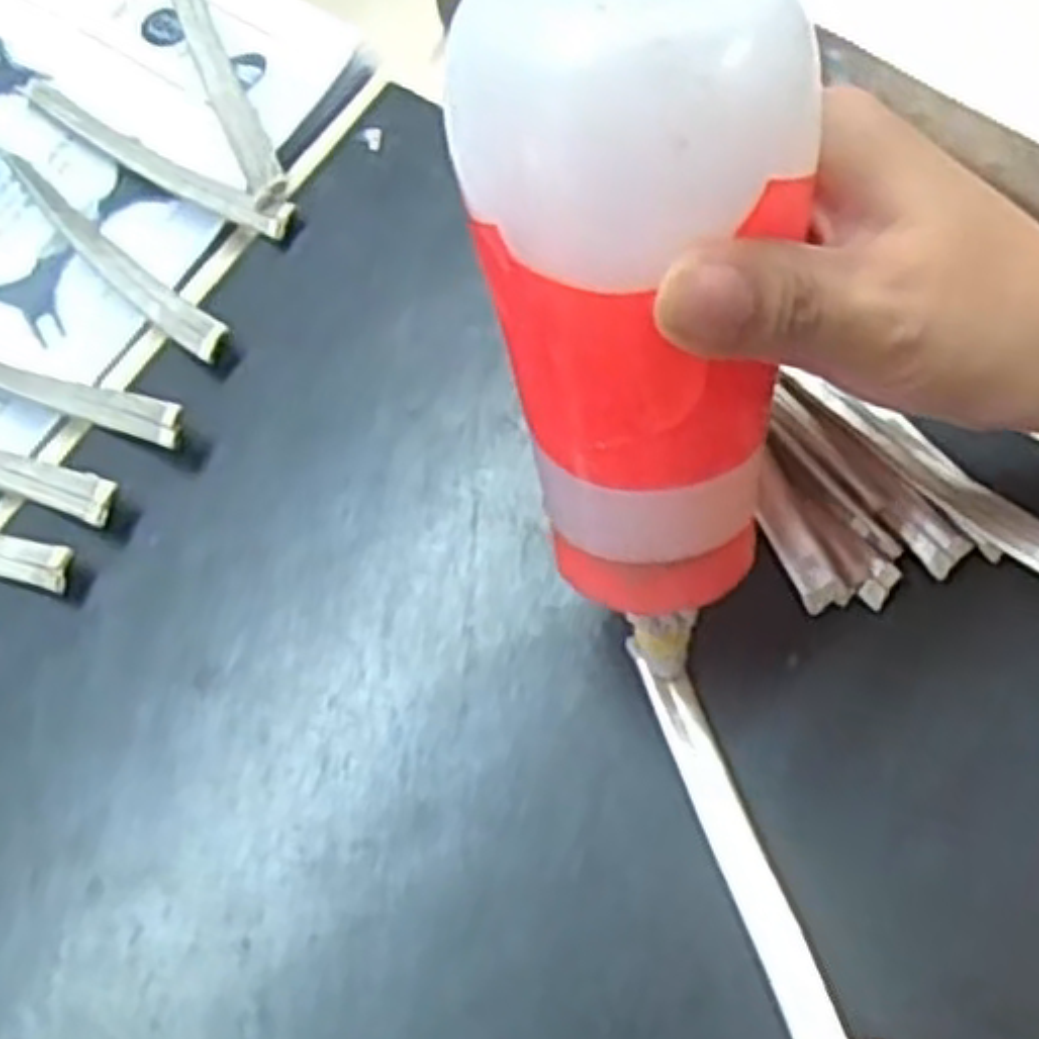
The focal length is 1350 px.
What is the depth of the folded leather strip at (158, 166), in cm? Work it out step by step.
Edge pixels: (26, 96), (289, 225)
Real size ≈ 8.9 cm
Apparent size = √((289 − 26)² + (225 − 96)²) = 293 px
Depth = focal length × real size / apparent size = 1350 × 8.9 / 293 = 41.0 cm
